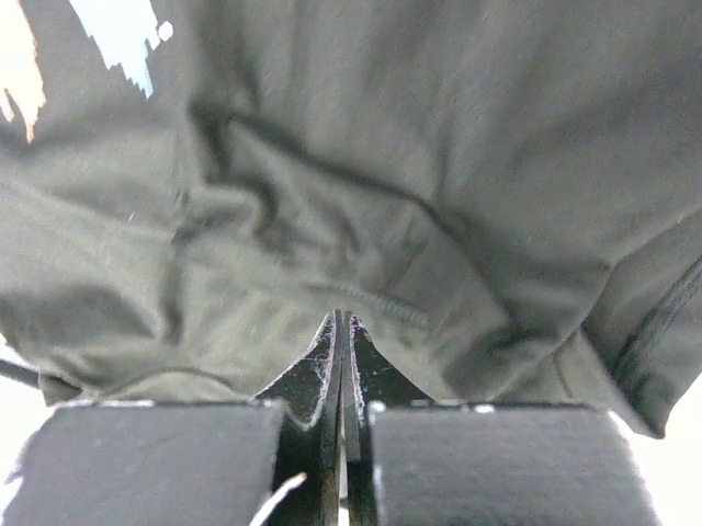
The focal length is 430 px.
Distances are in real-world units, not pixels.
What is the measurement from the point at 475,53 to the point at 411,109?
0.024m

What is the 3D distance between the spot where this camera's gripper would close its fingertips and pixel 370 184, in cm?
5.0

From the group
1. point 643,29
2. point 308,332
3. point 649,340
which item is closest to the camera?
point 643,29

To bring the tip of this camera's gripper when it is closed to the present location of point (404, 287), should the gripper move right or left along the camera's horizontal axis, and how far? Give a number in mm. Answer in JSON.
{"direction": "right", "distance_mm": 24}

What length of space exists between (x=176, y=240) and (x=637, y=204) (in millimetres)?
171

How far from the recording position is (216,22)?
131 millimetres

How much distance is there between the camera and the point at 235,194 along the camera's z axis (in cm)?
15.5

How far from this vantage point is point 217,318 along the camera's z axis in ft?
0.690

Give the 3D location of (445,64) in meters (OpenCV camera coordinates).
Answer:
(0.028, -0.058, 0.123)

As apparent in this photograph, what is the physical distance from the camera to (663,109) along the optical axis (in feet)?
0.384

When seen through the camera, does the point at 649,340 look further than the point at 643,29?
Yes

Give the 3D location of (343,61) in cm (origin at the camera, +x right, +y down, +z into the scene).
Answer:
(-0.2, -6.1, 12.9)

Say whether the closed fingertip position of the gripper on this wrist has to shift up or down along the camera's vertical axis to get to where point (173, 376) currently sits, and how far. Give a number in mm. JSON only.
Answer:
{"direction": "down", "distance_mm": 45}

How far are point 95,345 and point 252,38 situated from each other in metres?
0.205

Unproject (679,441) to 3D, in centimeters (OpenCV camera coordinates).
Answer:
(14.3, 7.7, 18.3)

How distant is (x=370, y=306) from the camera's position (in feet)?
0.585

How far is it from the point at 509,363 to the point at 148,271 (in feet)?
0.548

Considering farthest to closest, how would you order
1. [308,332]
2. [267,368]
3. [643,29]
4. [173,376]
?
1. [173,376]
2. [267,368]
3. [308,332]
4. [643,29]

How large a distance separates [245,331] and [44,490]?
7.26 inches

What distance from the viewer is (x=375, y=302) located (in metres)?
0.177

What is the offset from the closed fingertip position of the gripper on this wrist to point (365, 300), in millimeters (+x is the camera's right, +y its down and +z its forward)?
(9, -6, 28)

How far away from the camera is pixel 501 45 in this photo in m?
0.118

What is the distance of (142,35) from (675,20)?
15.3 centimetres

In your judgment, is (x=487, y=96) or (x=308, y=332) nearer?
(x=487, y=96)

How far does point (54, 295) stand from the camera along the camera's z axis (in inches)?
9.17

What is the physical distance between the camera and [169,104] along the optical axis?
0.497 ft
